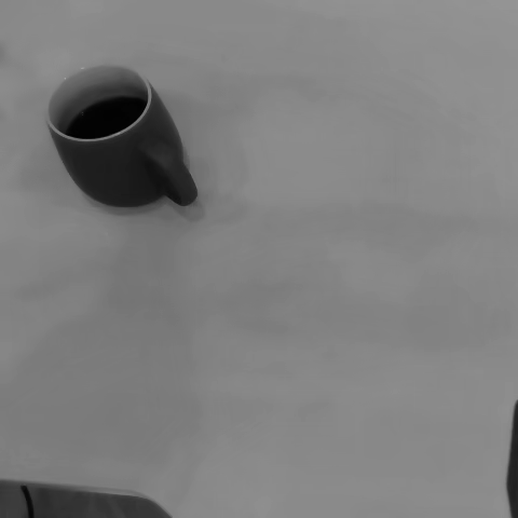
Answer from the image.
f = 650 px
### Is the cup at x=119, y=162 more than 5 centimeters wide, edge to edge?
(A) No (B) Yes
(B)

